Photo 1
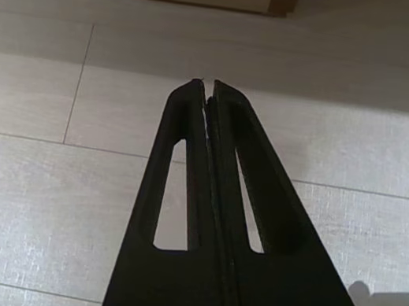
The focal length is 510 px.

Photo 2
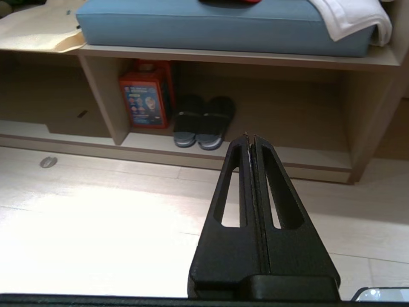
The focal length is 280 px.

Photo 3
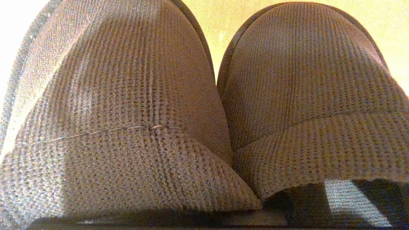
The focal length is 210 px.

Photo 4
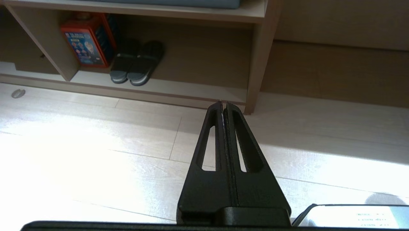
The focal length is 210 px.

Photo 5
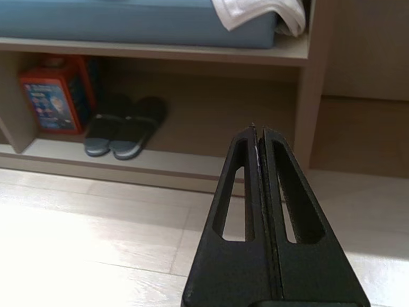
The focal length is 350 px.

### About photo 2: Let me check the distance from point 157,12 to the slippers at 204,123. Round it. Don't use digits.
Forty-two centimetres.

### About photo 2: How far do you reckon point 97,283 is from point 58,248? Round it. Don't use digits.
Eighteen centimetres.

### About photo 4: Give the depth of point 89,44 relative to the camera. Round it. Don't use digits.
Eighty-seven centimetres.

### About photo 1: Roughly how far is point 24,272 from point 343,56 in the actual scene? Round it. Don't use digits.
Fifty-four centimetres.

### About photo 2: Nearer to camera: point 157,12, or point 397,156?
Point 157,12.

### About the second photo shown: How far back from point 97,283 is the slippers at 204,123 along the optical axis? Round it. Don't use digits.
Twenty-five centimetres.

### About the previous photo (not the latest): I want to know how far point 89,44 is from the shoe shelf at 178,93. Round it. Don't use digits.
Forty-three centimetres.

